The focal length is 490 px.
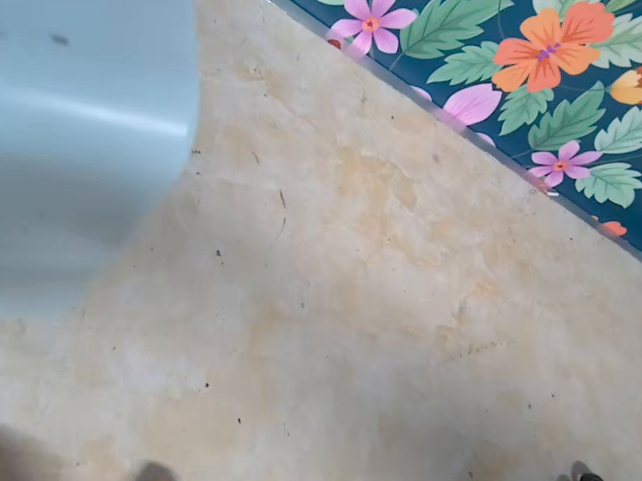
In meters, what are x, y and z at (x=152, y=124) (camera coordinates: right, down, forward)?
(-0.031, -0.020, 0.088)

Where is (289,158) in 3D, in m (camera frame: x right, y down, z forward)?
(-0.024, -0.051, 0.334)

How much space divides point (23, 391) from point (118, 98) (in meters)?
0.169

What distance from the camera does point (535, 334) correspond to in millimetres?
445

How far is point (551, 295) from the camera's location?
480 millimetres

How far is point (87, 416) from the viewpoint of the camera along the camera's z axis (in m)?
0.206

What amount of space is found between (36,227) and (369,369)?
0.810 feet

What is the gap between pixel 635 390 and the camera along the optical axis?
518 millimetres

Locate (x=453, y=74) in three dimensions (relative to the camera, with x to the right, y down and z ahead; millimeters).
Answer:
(109, -133, 461)

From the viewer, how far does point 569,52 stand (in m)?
0.439

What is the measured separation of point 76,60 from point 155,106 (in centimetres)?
1.5

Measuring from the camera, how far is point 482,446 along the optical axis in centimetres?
36.4

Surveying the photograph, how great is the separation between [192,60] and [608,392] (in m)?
0.512

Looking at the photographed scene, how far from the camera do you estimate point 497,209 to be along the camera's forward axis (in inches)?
18.43

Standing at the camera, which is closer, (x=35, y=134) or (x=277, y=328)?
(x=35, y=134)

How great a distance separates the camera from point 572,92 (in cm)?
47.2

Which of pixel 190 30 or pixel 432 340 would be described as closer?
pixel 190 30

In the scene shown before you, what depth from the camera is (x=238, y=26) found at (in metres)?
0.343

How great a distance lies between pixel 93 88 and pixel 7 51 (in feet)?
0.044

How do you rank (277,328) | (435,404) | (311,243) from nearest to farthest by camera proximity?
(277,328)
(311,243)
(435,404)

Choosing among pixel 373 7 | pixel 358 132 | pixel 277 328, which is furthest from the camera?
pixel 373 7

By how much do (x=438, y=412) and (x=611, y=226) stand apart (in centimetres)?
39.2

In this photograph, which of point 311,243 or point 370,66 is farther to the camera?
point 370,66
